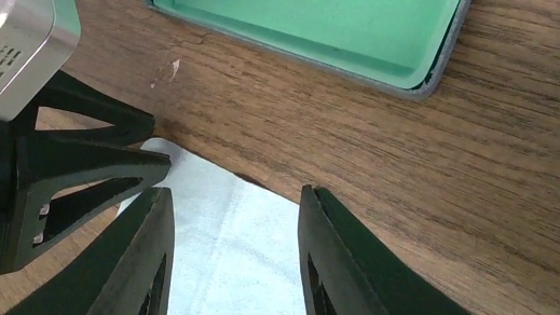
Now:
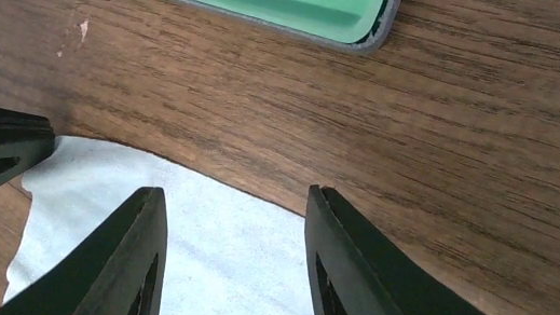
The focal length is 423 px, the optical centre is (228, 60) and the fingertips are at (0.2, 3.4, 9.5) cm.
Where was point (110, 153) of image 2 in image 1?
[193, 171]
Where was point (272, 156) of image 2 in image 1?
[335, 181]
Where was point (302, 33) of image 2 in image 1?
[367, 79]
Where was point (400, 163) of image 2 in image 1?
[446, 191]
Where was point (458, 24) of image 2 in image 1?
[496, 80]
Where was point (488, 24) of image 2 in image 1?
[521, 82]
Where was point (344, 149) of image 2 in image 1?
[398, 177]
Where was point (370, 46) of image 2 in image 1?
[423, 93]
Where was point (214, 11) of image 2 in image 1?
[292, 57]
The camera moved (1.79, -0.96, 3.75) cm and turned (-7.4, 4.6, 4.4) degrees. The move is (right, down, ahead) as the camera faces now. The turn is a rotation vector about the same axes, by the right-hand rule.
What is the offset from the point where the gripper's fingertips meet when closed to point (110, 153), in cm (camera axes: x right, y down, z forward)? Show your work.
In image 1: (193, 171)
Lens distortion: small
Without the rotation = (193, 171) rotated by (7.4, -4.6, -4.4) degrees = (166, 119)
Shift in x = 166 - 110 = 56 px
Pixels from centre = 166 - 228 = -62 px
Depth = (focal length × move right - pixels from centre × move ahead) / shift = (423 × 1.79 - (-62) × 3.75) / 56 = (757.17 - (-232.5)) / 56 = 989.67 / 56 = 17.7 cm
Right of the camera = (x - centre x) × depth / focal length = (110 - 228) × 17.7 / 423 = -4.9 cm
Down from the camera = (y - centre y) × depth / focal length = (153 - 60) × 17.7 / 423 = 3.9 cm
Offset = (right, down, depth) - fingertips = (-4.9, 3.9, 17.7) - (0.2, 3.4, 9.5) = (-5.1, 0.5, 8.2) cm
Would closing now pinch that exact spot? no
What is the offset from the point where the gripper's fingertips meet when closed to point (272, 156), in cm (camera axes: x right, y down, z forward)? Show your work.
In image 1: (335, 181)
Lens distortion: small
Without the rotation = (335, 181) rotated by (7.4, -4.6, -4.4) degrees = (304, 115)
Shift in y = 115 - 156 = -41 px
Pixels from centre = 115 - 60 = 55 px
Depth = (focal length × move down - pixels from centre × move ahead) / shift = (423 × (-0.96) - 55 × 3.75) / (-41) = (-406.08 - 206.25) / (-41) = -612.33 / (-41) = 14.9 cm
Right of the camera = (x - centre x) × depth / focal length = (272 - 228) × 14.9 / 423 = 1.5 cm
Down from the camera = (y - centre y) × depth / focal length = (156 - 60) × 14.9 / 423 = 3.4 cm
Offset = (right, down, depth) - fingertips = (1.5, 3.4, 14.9) - (0.2, 3.4, 9.5) = (1.3, 0.0, 5.4) cm
Would closing now pinch that exact spot? no
